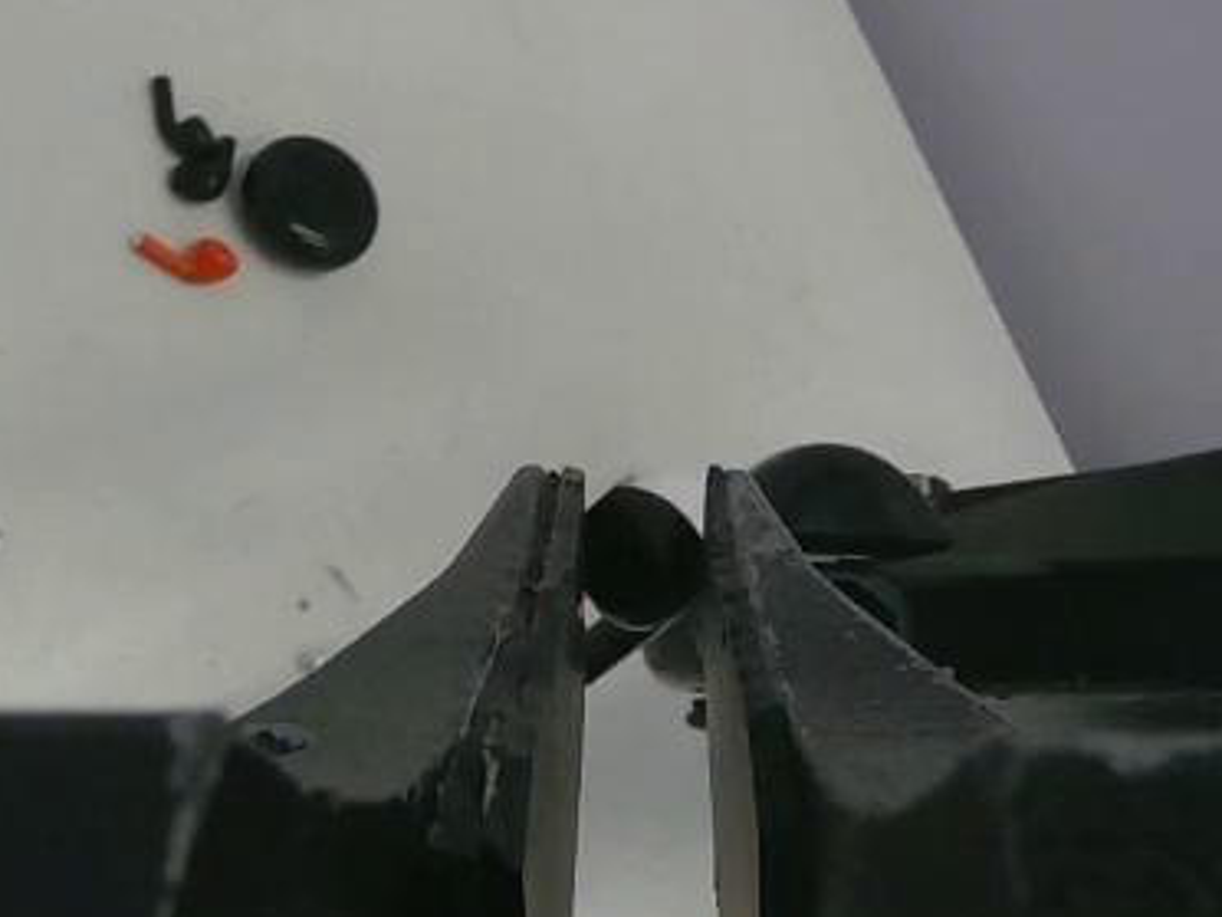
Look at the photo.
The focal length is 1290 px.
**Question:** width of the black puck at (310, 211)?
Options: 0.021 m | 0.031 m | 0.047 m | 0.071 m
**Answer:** 0.047 m

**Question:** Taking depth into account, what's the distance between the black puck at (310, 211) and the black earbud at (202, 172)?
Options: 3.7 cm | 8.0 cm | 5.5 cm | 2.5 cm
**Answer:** 3.7 cm

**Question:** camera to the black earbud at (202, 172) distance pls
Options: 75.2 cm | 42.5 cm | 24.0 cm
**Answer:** 42.5 cm

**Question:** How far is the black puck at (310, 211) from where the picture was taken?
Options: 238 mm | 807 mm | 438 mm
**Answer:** 438 mm

